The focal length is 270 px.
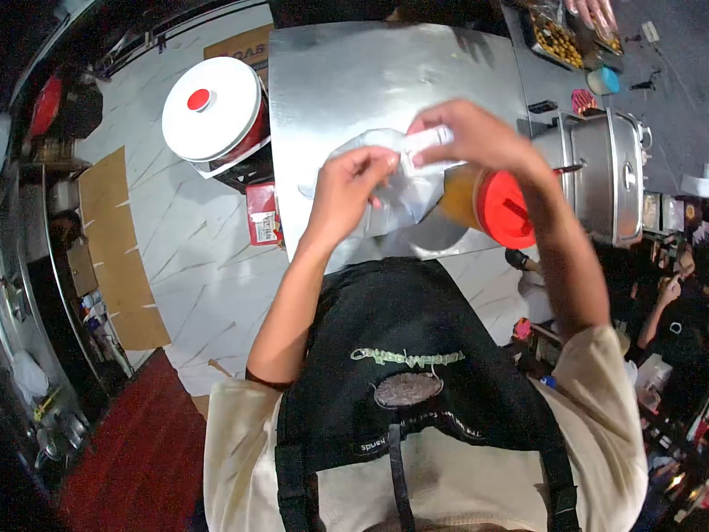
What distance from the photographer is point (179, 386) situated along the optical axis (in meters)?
1.413

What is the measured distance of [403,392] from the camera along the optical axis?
20.1cm

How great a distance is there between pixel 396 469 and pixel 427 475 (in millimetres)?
20

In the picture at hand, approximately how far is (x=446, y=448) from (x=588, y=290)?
0.784 ft

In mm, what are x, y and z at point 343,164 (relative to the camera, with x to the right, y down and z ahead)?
(-15, -119, 306)

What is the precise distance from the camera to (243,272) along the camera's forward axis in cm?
140.2

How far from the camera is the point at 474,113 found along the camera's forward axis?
9.10 inches

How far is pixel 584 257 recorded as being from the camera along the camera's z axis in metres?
0.221

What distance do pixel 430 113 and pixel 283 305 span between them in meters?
0.281

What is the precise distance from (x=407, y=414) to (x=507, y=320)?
190.3cm

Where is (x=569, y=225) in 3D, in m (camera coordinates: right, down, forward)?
(0.225, -0.042, 0.221)

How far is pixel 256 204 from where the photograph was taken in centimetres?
106.5

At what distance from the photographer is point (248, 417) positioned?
0.863 feet

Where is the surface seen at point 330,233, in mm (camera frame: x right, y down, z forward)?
(-28, -38, 313)

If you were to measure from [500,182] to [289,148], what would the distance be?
0.443m

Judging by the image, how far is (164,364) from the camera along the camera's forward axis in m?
1.403

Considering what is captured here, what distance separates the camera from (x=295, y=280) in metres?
0.317
